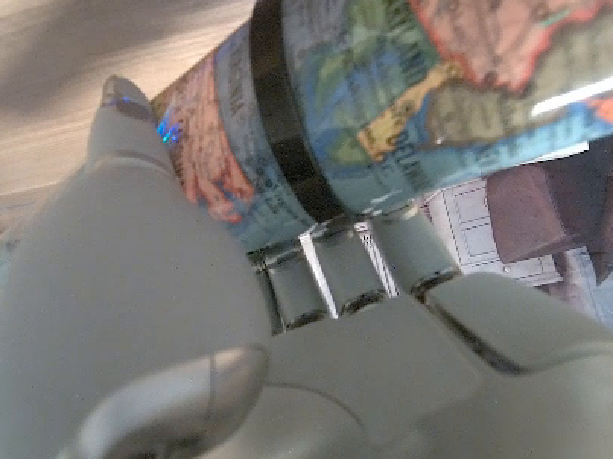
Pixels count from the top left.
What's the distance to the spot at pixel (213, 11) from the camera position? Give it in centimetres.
16.4

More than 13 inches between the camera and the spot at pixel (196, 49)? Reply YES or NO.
NO

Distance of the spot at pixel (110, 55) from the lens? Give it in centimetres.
17.6

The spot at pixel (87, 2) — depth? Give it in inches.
5.4

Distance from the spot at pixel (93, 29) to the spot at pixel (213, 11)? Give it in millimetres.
60

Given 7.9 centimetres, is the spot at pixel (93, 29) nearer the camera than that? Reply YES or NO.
NO

